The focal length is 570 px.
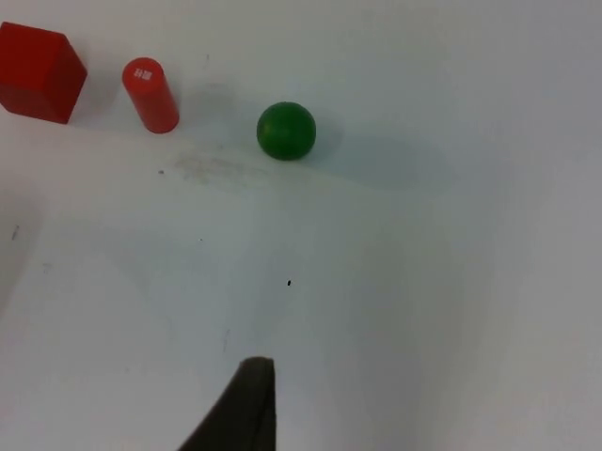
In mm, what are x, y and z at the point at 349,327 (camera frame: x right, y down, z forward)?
(35, 60, 403)

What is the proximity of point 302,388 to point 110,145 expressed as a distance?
0.236 metres

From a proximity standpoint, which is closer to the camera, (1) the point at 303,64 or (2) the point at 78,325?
(2) the point at 78,325

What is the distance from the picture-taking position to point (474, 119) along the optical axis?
0.459 meters

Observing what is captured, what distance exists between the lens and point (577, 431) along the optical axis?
383 millimetres

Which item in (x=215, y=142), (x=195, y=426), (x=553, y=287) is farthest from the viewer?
(x=215, y=142)

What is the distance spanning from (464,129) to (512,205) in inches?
2.82

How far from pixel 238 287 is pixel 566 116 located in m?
0.294

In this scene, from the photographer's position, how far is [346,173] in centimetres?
44.2

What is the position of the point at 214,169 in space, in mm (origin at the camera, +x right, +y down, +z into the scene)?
(-65, -56, 441)

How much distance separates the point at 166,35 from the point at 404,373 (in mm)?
331

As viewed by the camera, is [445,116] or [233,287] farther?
[445,116]

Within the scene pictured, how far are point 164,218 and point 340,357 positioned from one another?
16.5 centimetres

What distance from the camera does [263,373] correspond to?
0.347 ft

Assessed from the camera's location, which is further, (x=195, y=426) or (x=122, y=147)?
(x=122, y=147)

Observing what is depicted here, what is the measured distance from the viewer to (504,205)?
17.14 inches

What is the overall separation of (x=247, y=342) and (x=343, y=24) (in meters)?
0.278

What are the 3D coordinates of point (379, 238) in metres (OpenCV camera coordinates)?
(0.059, -0.003, 0.425)

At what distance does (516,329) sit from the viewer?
0.405 metres

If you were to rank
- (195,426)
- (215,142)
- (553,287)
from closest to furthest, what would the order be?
1. (195,426)
2. (553,287)
3. (215,142)

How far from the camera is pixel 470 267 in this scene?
41.9cm

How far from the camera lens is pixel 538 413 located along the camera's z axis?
1.268 feet

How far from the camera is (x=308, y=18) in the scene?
488 millimetres
